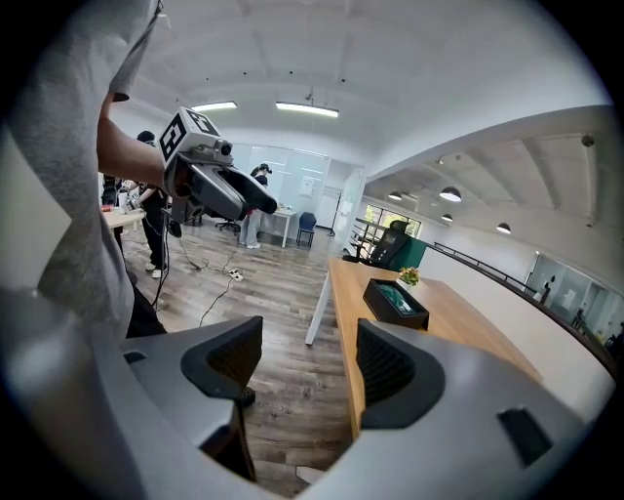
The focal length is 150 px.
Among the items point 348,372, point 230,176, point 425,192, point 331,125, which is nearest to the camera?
point 230,176

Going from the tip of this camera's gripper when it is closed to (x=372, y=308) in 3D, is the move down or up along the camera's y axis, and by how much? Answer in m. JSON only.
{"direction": "down", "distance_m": 0.168}

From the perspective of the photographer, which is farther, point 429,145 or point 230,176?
point 429,145

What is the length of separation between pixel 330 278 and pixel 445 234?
8.632m

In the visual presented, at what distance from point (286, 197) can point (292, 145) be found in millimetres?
1497

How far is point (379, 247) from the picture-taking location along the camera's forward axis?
2098 millimetres

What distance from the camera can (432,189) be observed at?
516.6 centimetres

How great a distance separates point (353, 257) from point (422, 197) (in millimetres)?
5934

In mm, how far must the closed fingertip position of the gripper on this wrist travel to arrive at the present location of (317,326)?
1093

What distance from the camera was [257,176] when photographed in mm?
2845

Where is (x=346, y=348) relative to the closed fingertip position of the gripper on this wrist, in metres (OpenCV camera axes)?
(0.094, 0.206, 0.222)

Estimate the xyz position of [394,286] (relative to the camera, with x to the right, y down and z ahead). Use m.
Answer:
(0.335, 0.162, 0.549)

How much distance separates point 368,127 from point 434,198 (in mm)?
4837

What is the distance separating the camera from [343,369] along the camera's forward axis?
0.925m

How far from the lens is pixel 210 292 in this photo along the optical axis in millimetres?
1369

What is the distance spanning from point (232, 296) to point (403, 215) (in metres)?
6.913

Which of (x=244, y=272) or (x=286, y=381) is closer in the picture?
(x=286, y=381)

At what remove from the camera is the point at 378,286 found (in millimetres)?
503

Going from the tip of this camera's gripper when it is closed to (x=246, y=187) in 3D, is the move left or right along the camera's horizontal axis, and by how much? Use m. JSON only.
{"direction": "left", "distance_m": 0.099}

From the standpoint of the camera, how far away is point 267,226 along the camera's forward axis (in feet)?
13.592

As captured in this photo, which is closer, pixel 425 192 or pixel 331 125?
pixel 331 125

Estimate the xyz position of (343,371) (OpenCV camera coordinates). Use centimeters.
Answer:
(23.4, 94.3, 90.7)

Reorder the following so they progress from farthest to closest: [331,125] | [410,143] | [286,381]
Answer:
[331,125]
[410,143]
[286,381]

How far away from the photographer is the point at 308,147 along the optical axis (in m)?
3.562

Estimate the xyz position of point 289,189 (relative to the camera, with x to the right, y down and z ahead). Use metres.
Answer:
(-0.653, -1.578, 3.855)

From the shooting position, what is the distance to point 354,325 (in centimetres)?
41.3

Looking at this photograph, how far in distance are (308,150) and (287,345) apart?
167.94 inches
